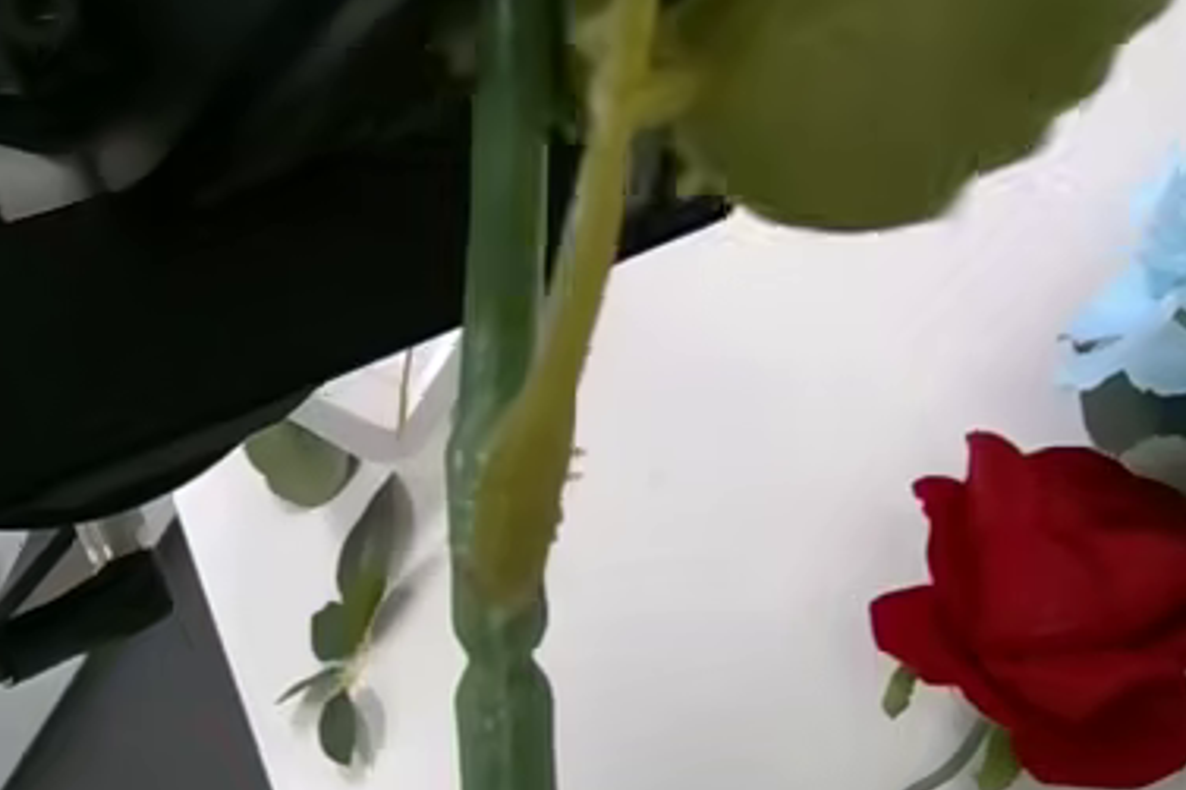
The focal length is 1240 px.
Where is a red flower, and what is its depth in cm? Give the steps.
Pixel: (1083, 612)
Endpoints: (1010, 740), (1112, 462)
Size in the image = √((1112 - 1010)² + (740 - 462)²) = 296 px
Actual size ≈ 7.9 cm
Depth = focal length × actual size / size in the image = 1240 × 7.9 / 296 = 33.1 cm
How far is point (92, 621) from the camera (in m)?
0.19
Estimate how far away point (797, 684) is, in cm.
43.0
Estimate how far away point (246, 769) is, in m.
2.10
